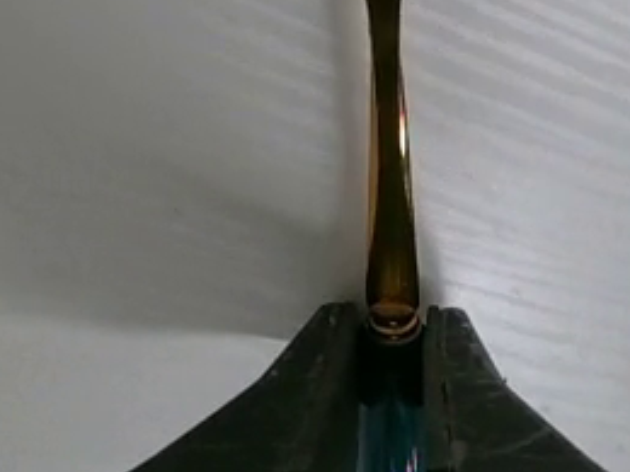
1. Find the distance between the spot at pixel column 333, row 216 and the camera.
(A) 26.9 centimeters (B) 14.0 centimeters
(B) 14.0 centimeters
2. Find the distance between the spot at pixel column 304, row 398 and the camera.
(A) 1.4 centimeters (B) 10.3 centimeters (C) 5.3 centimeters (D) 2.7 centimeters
(B) 10.3 centimeters
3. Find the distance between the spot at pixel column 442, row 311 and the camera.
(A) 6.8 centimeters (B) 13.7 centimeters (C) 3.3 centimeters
(B) 13.7 centimeters
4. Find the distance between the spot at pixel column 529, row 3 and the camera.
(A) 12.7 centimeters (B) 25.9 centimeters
(A) 12.7 centimeters
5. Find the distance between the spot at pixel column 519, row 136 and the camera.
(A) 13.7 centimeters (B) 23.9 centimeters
(A) 13.7 centimeters
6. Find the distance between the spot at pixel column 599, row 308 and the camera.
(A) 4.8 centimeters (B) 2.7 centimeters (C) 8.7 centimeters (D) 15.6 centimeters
(D) 15.6 centimeters
